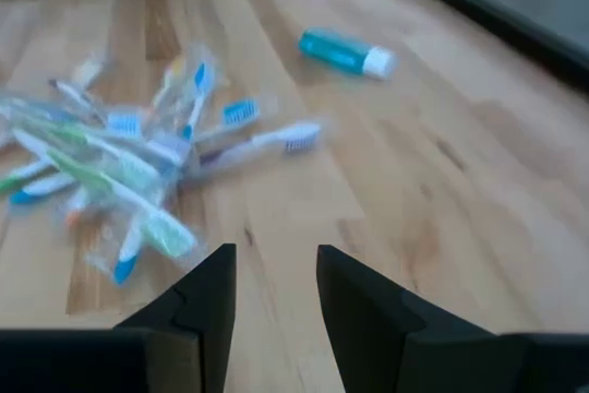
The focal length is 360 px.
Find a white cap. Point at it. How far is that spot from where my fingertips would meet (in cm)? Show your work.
Where the fingertips would meet: pixel (277, 258), depth ≈ 10.9 cm
White cap: pixel (380, 60), depth ≈ 30.6 cm
Forward = object depth - fingertip depth = 30.6 - 10.9 = 19.7 cm
Right of the fingertips ≈ 10.8 cm
Down from the fingertips ≈ -13.8 cm
Distance = sqrt(forward^2 + right^2 + down^2) = sqrt(19.7^2 + 10.8^2 + (-13.8)^2) = 26.4 cm
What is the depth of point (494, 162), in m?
0.243
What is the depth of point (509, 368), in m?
0.038
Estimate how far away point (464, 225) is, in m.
0.209
